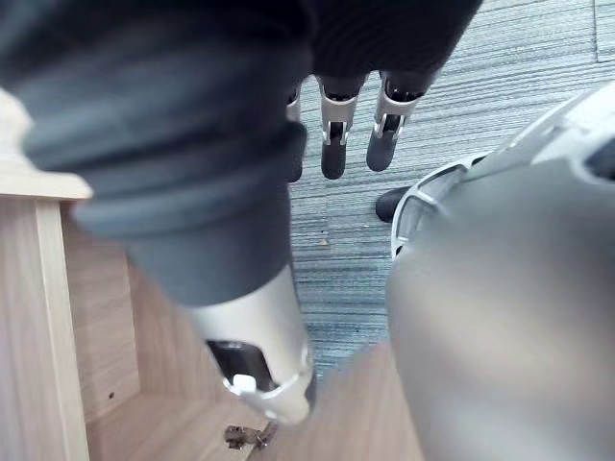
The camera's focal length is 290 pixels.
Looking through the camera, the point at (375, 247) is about 595 mm away.
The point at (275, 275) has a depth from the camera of 65 mm.
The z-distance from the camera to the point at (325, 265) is 628 mm.
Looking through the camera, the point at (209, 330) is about 67 mm away.
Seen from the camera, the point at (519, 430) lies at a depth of 79 mm.
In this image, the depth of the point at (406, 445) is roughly 118 mm.
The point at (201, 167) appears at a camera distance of 50 mm.
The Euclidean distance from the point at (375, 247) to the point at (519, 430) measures 527 mm.
